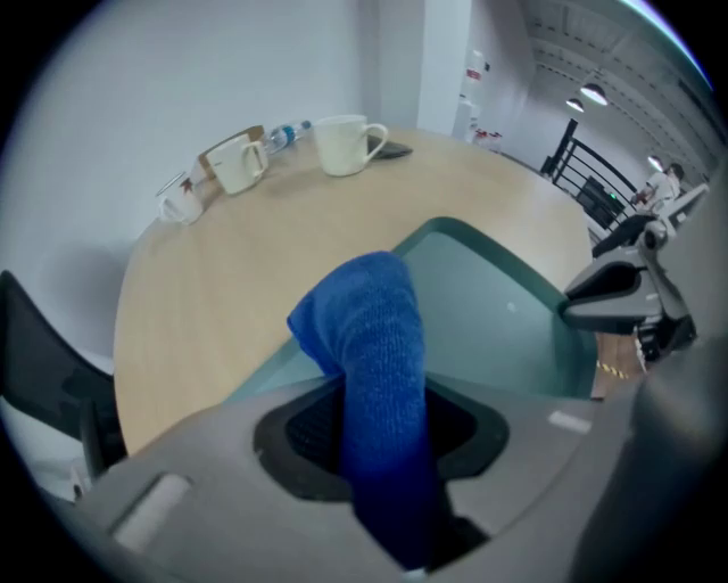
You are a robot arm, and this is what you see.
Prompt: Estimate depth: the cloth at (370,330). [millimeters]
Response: 84 mm.

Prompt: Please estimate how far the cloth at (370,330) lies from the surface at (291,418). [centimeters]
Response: 5.3 cm.

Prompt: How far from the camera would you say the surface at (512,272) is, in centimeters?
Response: 15.1 cm.

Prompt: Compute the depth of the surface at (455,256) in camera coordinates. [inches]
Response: 6.6 in.

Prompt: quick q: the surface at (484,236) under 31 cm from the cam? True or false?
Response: True.

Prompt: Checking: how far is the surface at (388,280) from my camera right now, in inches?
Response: 4.0 in.

